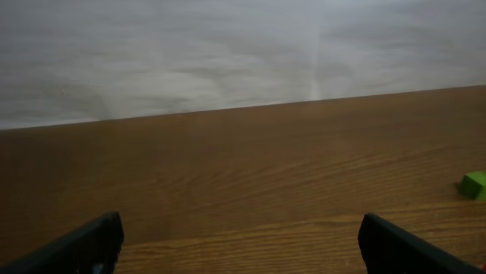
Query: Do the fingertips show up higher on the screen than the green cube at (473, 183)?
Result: No.
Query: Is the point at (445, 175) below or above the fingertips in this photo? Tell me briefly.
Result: In the photo, the point at (445, 175) is above the fingertips.
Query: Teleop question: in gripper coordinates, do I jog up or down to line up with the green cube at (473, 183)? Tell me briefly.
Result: Move the gripper down.
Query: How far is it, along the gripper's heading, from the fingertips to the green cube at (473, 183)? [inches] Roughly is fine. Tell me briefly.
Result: 8 inches or so.
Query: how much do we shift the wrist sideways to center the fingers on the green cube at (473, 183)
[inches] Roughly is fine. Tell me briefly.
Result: Looks like 12 inches right.
